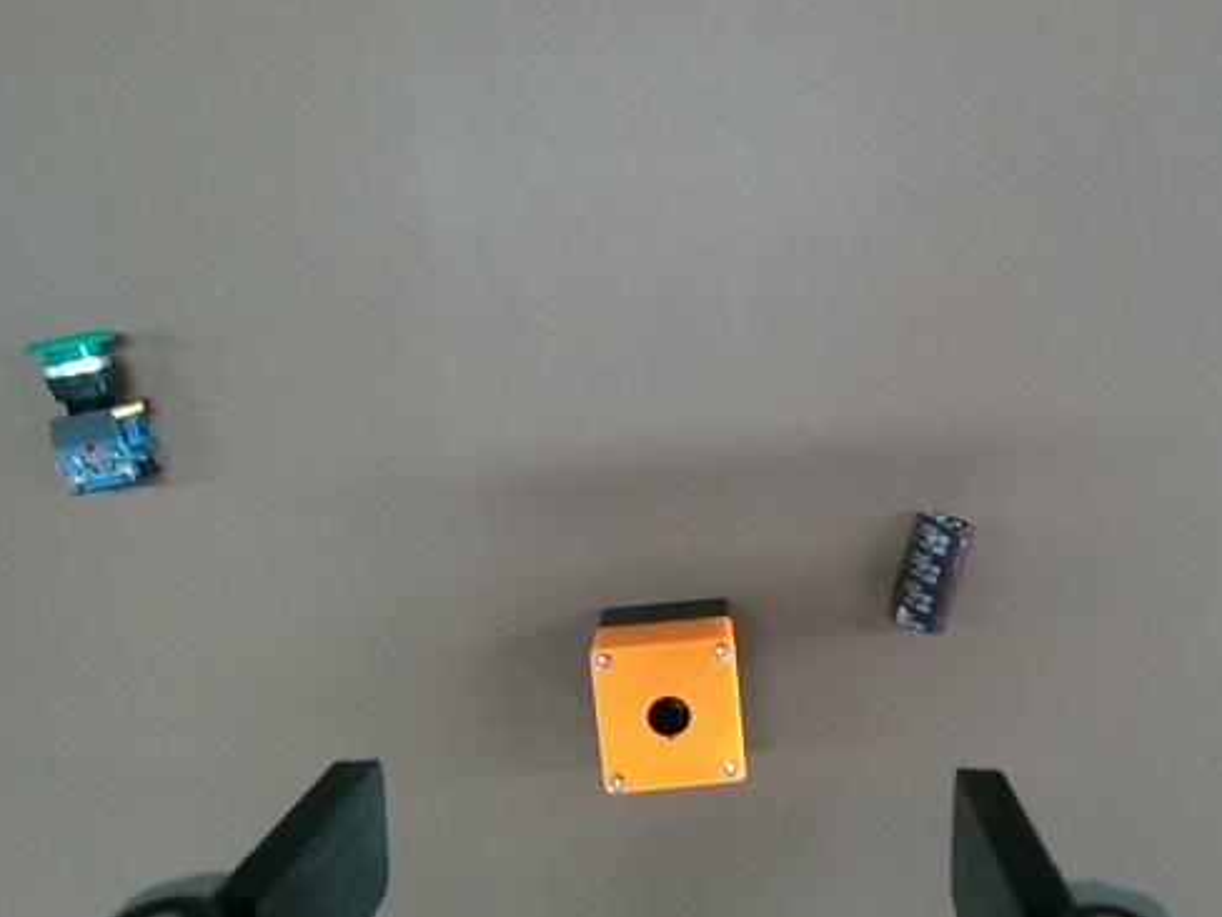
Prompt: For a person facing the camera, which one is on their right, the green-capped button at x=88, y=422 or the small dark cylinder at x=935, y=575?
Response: The green-capped button.

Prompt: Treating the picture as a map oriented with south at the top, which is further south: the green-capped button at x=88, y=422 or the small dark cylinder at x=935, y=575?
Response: The green-capped button.

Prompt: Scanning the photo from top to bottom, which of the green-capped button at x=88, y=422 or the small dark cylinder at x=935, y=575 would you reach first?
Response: The green-capped button.

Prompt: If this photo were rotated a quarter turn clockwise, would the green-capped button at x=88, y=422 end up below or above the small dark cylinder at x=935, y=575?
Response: Above.

